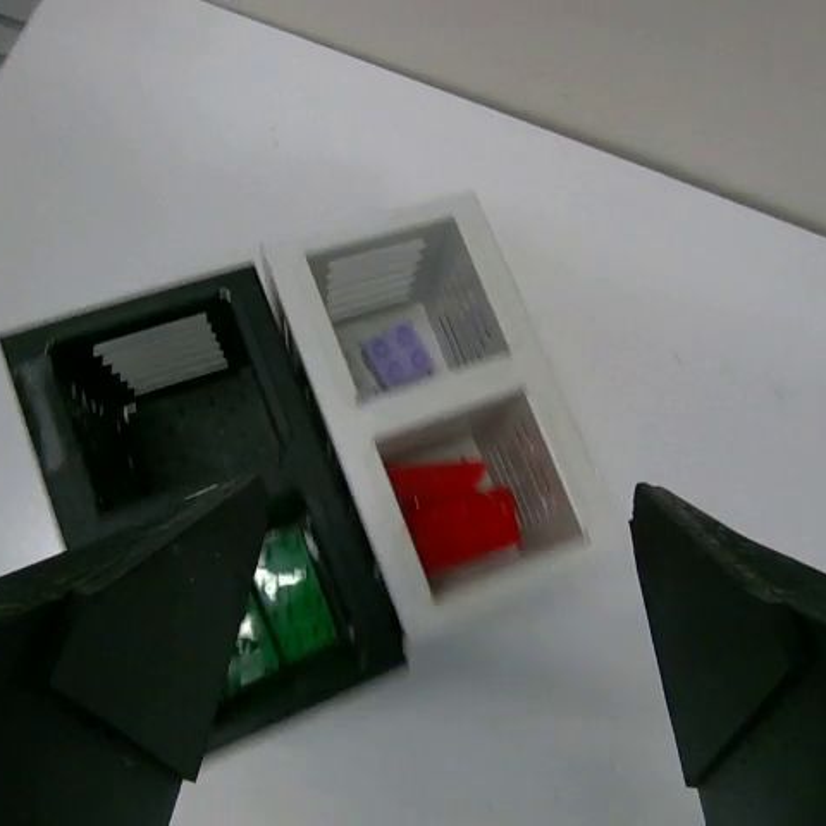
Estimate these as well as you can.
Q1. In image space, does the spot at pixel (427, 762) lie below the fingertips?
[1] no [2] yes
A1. 2

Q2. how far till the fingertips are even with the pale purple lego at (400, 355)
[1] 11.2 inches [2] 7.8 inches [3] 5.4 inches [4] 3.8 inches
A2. 2

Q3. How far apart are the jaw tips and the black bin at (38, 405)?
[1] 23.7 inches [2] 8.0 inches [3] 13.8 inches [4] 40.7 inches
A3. 2

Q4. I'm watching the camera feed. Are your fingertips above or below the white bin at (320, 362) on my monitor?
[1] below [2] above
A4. 1

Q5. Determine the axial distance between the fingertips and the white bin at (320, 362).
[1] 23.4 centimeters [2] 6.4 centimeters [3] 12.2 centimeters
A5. 3

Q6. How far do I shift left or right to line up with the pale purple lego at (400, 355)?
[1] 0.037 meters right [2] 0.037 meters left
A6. 2

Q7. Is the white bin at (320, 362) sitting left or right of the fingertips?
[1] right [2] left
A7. 2

